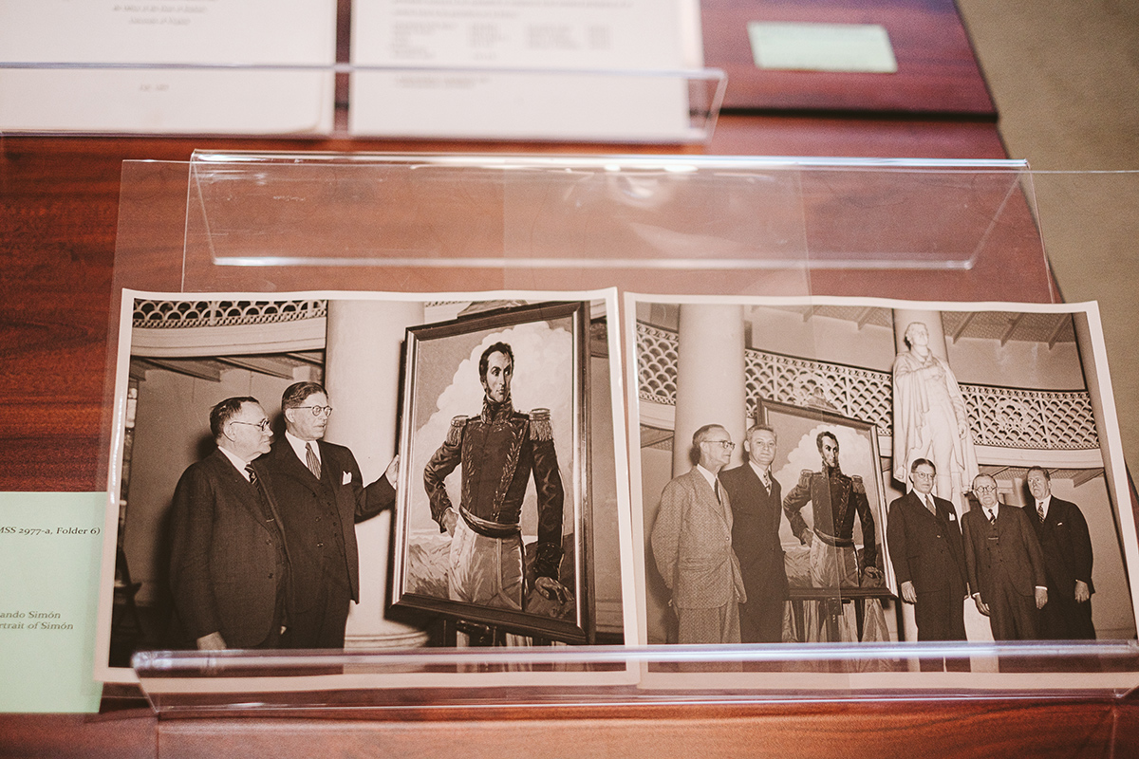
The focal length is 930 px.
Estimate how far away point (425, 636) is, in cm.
41.9
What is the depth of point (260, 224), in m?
0.496
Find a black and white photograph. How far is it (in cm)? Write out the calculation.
Position in the image: (355, 464)
Edge pixels: (109, 487), (625, 464)
Apparent span = sqrt((625 - 109)^2 + (487 - 464)^2) = 517 px
Physical span ≈ 24.5 cm
Depth = focal length * physical span / apparent span = 930 * 24.5 / 517 = 44.1 cm
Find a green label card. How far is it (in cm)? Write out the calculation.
Position in the image: (822, 46)
Edge pixels: (752, 42), (893, 52)
Apparent span = sqrt((893 - 752)^2 + (52 - 42)^2) = 141 px
Physical span ≈ 9.5 cm
Depth = focal length * physical span / apparent span = 930 * 9.5 / 141 = 62.7 cm
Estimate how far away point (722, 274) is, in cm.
50.1
